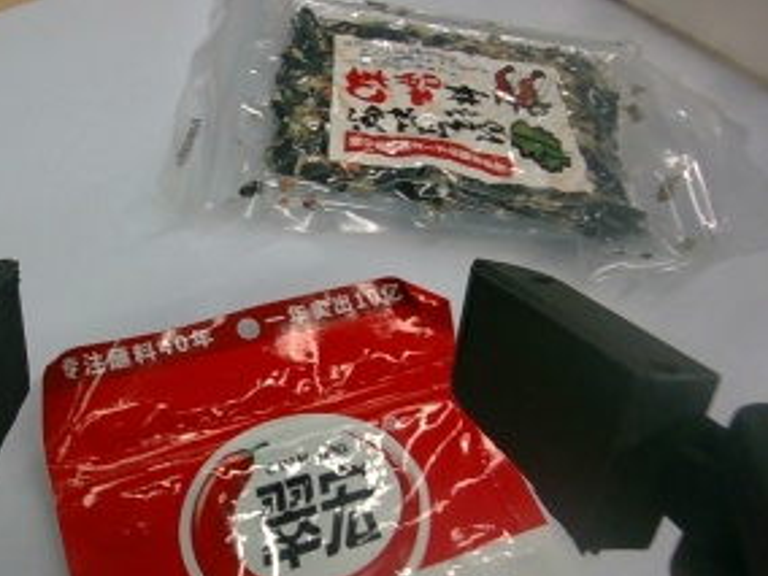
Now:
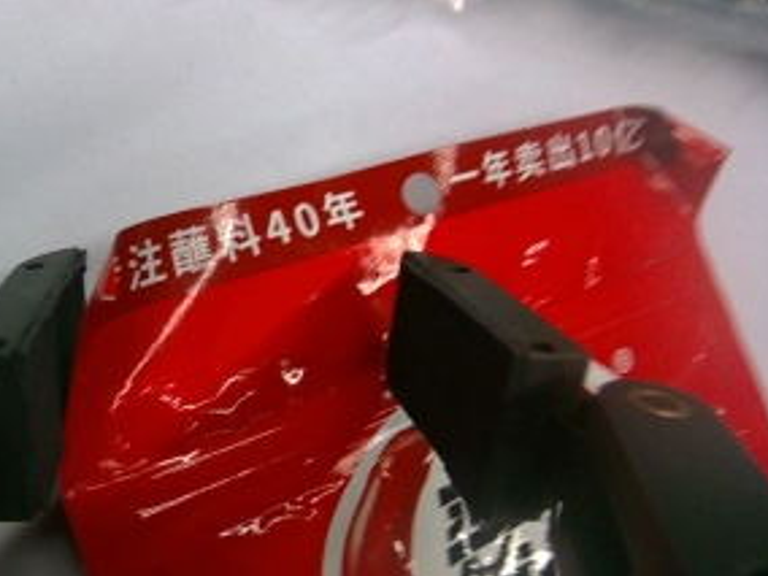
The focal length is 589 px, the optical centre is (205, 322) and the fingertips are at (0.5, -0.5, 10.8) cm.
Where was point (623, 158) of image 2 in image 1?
[389, 306]
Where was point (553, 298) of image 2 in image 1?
[340, 386]
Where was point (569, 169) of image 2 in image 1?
[349, 313]
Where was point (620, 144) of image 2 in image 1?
[386, 298]
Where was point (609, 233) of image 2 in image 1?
[381, 349]
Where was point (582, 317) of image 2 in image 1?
[362, 398]
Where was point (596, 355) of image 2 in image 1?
[371, 421]
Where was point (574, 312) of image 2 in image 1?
[356, 395]
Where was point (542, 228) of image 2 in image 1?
[331, 346]
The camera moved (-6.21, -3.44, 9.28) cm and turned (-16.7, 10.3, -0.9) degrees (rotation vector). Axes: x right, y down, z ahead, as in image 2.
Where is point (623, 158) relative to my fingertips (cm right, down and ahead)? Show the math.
Match in image 1: (389, 306)
Lens distortion: small
Without the rotation = (389, 306) rotated by (16.7, -10.3, 0.9) degrees = (285, 134)
Disparity in x = 285 - 623 = -338 px
Pixels from centre = 285 - 205 = 80 px
Depth = (focal length · move right - pixels from centre · move ahead) / disparity = (589 · (-6.21) - 80 · 9.28) / (-338) = (-3657.69 - 742.4) / (-338) = -4400.09 / (-338) = 13.0 cm
Right of the camera = (x - centre x) · depth / focal length = (623 - 205) · 13.0 / 589 = 9.2 cm
Down from the camera = (y - centre y) · depth / focal length = (158 - 322) · 13.0 / 589 = -3.6 cm
Offset = (right, down, depth) - fingertips = (9.2, -3.6, 13.0) - (0.5, -0.5, 10.8) = (8.7, -3.1, 2.2) cm
Would closing now pinch that exact spot? no
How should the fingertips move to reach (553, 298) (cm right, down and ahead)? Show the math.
Match in image 1: (340, 386)
Lens distortion: small
Without the rotation = (340, 386) rotated by (16.7, -10.3, 0.9) degrees = (232, 214)
Disparity in x = 232 - 553 = -321 px
Pixels from centre = 232 - 205 = 27 px
Depth = (focal length · move right - pixels from centre · move ahead) / disparity = (589 · (-6.21) - 27 · 9.28) / (-321) = (-3657.69 - 250.56) / (-321) = -3908.25 / (-321) = 12.2 cm
Right of the camera = (x - centre x) · depth / focal length = (553 - 205) · 12.2 / 589 = 7.2 cm
Down from the camera = (y - centre y) · depth / focal length = (298 - 322) · 12.2 / 589 = -0.5 cm
Offset = (right, down, depth) - fingertips = (7.2, -0.5, 12.2) - (0.5, -0.5, 10.8) = (6.7, 0.0, 1.4) cm
Would closing now pinch that exact spot? no
